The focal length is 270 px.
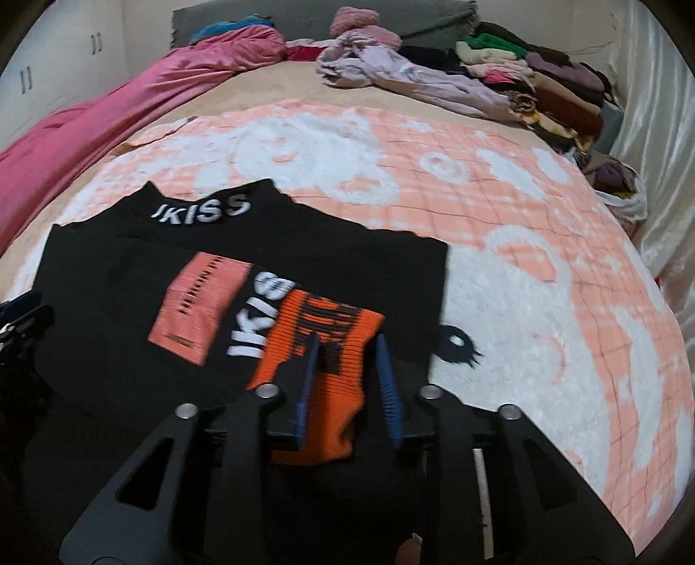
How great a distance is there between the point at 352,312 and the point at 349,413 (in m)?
0.048

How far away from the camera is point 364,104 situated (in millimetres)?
465

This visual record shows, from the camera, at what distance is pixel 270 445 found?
61 millimetres

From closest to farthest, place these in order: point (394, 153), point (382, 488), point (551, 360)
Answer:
1. point (382, 488)
2. point (551, 360)
3. point (394, 153)

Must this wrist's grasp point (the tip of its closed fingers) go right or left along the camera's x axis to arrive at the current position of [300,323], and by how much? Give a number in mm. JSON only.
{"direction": "left", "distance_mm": 24}

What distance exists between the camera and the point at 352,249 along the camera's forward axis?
0.172 metres

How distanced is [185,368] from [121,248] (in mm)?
128

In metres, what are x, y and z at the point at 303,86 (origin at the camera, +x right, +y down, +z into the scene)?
(-0.118, -0.512, 0.584)

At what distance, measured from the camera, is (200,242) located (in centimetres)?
17.2

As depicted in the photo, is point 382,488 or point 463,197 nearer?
point 382,488

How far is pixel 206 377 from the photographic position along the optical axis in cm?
11.3

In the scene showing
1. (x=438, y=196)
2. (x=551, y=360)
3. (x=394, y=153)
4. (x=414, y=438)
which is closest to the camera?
(x=414, y=438)

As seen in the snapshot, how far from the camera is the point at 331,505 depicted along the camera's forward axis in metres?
0.084

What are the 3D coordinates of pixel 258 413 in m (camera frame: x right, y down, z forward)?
(-0.025, 0.038, 0.065)

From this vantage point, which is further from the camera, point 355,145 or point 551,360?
point 355,145

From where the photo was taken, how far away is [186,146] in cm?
32.5

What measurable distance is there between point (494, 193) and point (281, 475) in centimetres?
32.2

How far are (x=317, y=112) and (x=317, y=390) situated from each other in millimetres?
433

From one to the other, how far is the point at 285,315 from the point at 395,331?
5.8 cm

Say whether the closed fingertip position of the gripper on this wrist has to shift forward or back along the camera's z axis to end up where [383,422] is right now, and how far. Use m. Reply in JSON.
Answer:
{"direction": "back", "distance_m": 0.021}

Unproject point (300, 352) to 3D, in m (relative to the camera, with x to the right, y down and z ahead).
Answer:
(-0.022, 0.036, 0.123)

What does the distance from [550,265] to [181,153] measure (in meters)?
0.479

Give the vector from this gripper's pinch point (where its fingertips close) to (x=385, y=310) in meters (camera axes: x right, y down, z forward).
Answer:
(0.020, -0.018, 0.017)

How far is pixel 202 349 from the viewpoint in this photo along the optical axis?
12.2cm

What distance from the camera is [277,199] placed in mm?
201

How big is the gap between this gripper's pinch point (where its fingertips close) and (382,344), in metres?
0.026

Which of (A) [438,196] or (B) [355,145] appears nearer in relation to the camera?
(A) [438,196]
